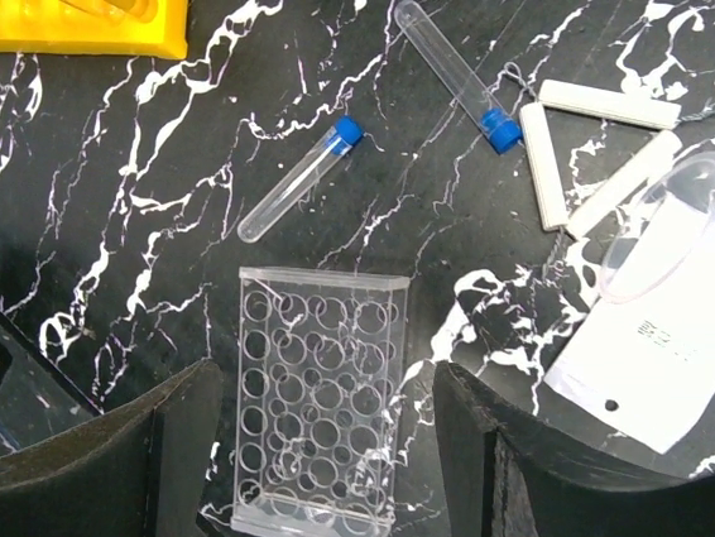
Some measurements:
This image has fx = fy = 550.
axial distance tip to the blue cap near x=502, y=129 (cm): 12.8
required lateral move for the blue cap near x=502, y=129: right
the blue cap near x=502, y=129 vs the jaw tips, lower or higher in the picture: higher
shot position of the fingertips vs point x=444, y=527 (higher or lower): higher
